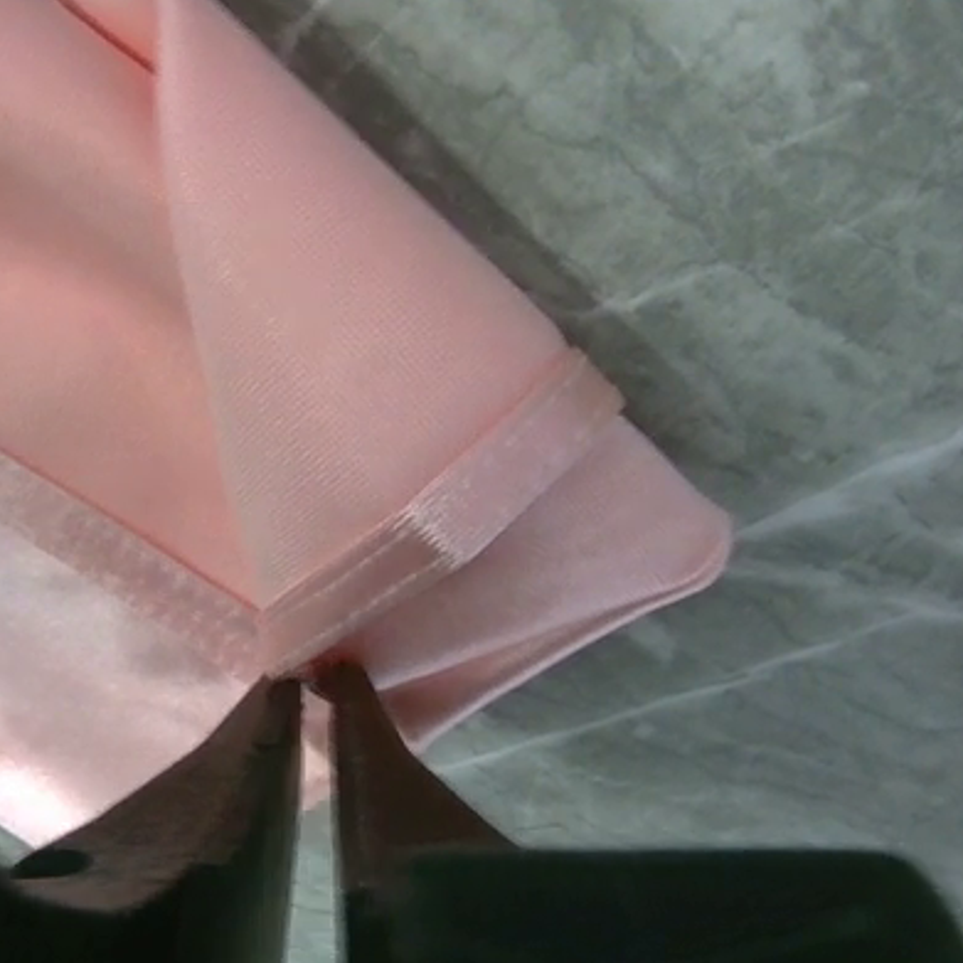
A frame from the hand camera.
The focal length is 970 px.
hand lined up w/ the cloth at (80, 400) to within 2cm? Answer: No
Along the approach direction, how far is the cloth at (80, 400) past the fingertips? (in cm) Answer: About 2.4cm
